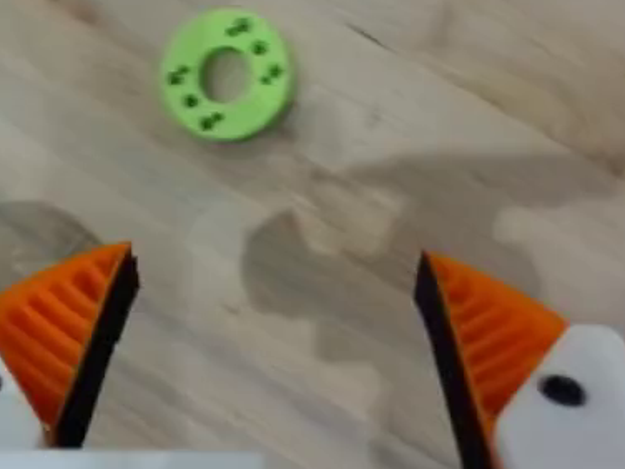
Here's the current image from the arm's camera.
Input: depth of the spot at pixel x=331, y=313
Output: about 17.0 in
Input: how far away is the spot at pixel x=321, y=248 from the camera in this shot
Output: about 16.9 in
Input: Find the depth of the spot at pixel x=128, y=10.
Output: about 16.7 in
